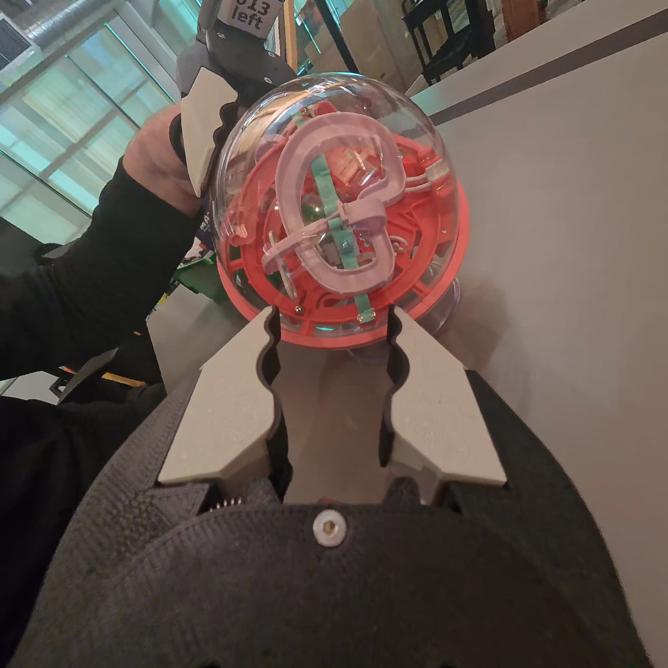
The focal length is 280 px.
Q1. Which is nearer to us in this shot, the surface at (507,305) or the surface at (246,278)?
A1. Of the two, the surface at (507,305) and the surface at (246,278), the one nearest the camera is the surface at (246,278).

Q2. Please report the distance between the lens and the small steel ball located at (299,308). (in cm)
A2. The small steel ball located at (299,308) has a depth from the camera of 15.1 cm.

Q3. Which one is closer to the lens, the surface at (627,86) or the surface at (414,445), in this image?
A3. Of the surface at (627,86) and the surface at (414,445), the lower depth value goes to the surface at (414,445).

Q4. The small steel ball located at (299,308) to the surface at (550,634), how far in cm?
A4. The 3D distance between the small steel ball located at (299,308) and the surface at (550,634) comes to 13.4 cm.

